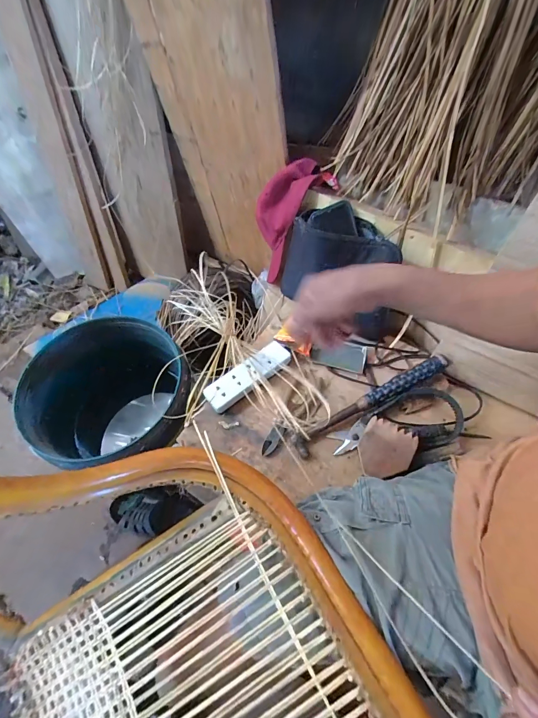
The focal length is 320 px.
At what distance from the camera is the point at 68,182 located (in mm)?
1058

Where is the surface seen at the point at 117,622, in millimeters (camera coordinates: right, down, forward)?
(-181, 315, 385)

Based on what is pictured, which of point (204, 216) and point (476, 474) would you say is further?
point (204, 216)

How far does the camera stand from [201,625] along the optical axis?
0.37 metres

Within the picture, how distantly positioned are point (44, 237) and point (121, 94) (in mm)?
735

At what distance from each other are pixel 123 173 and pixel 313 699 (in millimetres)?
1255

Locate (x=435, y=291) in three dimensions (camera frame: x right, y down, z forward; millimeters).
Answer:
(181, -73, 350)

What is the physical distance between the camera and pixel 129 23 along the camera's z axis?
691 millimetres

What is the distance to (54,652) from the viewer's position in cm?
38.4

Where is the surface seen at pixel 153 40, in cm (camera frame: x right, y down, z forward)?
(-24.7, -68.3, 69.1)

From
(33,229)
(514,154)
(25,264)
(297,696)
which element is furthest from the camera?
(25,264)

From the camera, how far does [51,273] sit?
4.583 feet

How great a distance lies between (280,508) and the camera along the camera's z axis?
399mm

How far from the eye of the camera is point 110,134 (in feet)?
3.01

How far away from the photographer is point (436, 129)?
548 mm

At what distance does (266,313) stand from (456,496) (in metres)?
0.58

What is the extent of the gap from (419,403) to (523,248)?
0.28 meters

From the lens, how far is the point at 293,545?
0.38 m

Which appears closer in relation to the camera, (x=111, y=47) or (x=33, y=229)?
(x=111, y=47)

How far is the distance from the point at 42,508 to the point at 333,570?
317mm

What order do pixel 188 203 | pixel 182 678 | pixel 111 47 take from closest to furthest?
pixel 182 678 → pixel 111 47 → pixel 188 203

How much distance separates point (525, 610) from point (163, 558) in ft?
1.19
